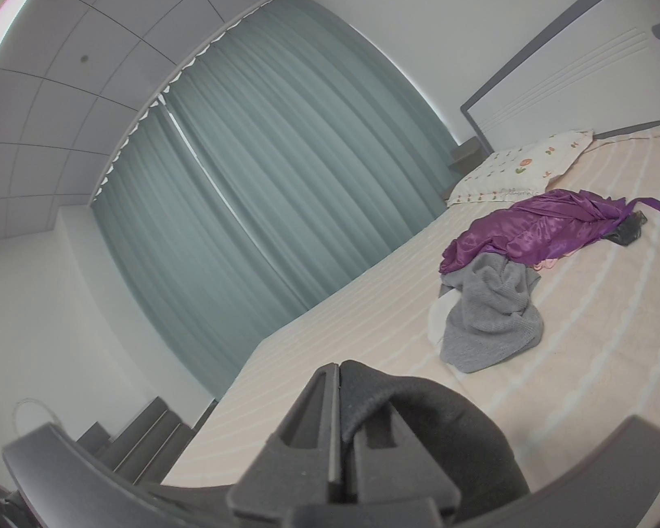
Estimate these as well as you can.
**Question:** how far apart the spot at (386,156) and the spot at (193,231)
Answer in feet. Roughly is fine.
**Answer:** 5

**Question:** Measure the straight-line distance from the spot at (287,81) to the spot at (497,374). Answer in feet. Roughly is fine.
**Answer:** 7

**Question:** How much distance separates the camera from the spot at (287,81)? Answer in feet. Roughly is fine.
**Answer:** 4

